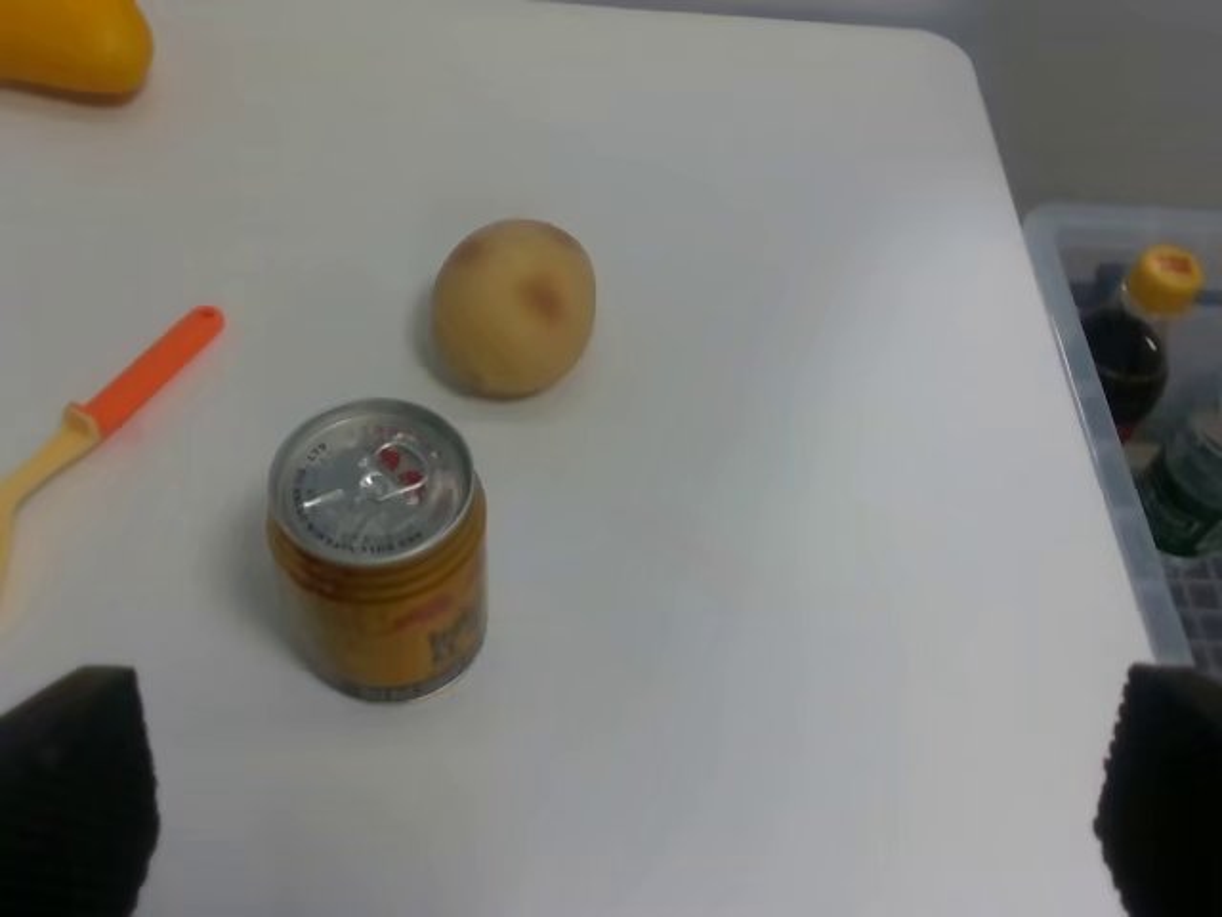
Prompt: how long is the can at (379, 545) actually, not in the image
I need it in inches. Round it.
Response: approximately 4 inches

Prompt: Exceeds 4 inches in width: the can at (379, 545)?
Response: no

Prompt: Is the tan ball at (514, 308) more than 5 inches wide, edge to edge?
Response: no

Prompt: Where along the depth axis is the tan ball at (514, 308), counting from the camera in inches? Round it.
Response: approximately 18 inches

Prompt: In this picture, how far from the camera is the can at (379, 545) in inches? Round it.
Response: approximately 13 inches

